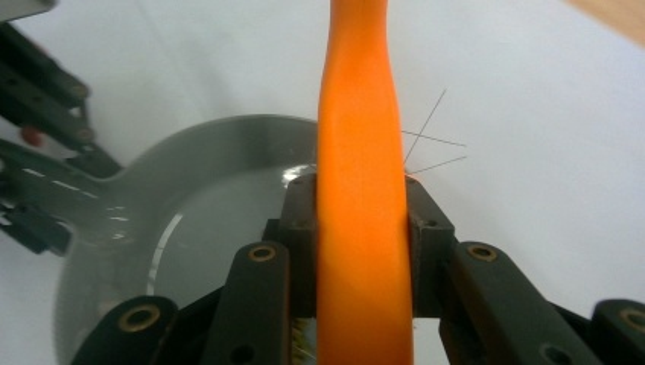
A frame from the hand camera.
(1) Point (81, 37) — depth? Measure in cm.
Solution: It's roughly 27.7 centimetres from the lens.
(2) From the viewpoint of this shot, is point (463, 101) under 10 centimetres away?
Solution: nope
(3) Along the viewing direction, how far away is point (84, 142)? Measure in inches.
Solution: The depth is 7.0 inches.
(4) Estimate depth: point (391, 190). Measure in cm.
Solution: I'd estimate 8.4 centimetres.
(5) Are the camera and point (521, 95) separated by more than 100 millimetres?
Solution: yep
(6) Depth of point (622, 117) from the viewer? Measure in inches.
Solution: The depth is 8.8 inches.
